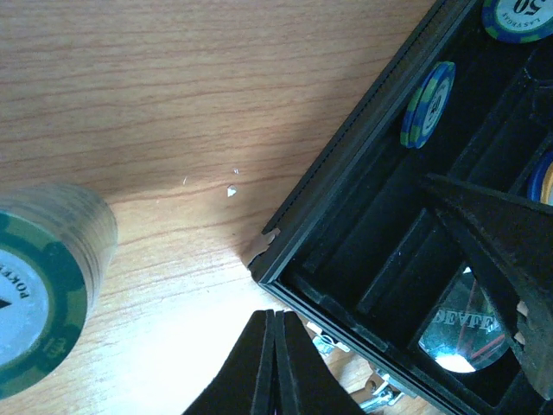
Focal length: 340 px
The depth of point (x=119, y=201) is 132 mm.
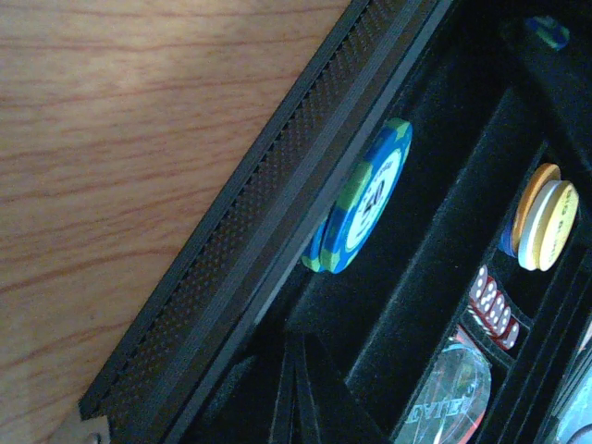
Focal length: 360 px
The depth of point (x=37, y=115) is 60 mm.
